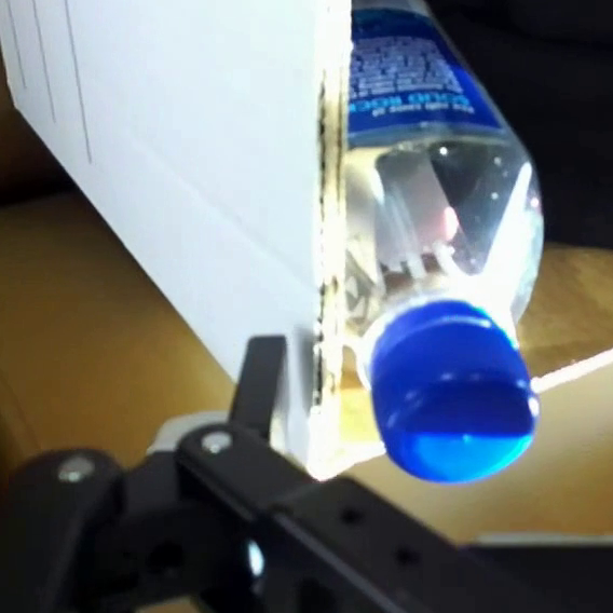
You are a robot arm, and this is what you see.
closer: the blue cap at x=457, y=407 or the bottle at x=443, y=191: the blue cap
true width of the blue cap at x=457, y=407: 2.9 cm
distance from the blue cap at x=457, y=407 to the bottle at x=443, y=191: 5.5 cm
